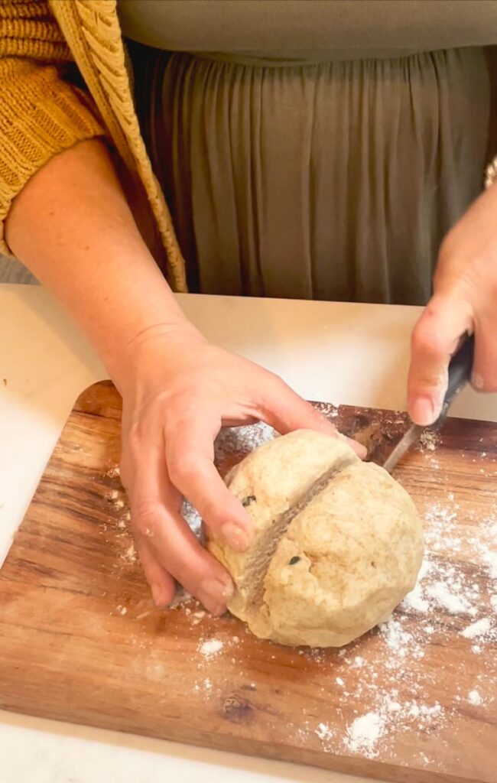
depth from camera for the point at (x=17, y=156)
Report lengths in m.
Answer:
0.709
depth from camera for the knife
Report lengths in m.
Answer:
0.684
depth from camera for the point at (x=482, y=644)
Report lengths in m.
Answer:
0.620
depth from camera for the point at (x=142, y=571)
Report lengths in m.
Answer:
0.658
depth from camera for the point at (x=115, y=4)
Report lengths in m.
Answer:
0.650
